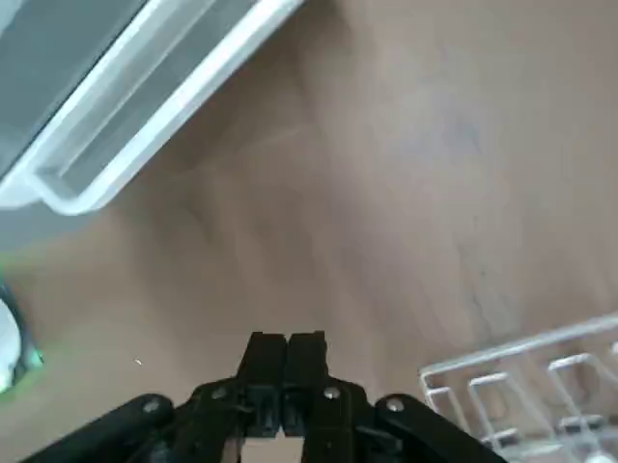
> Find the rack and give the pixel.
(532, 386)
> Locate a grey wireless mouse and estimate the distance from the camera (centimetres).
no grey wireless mouse in this image
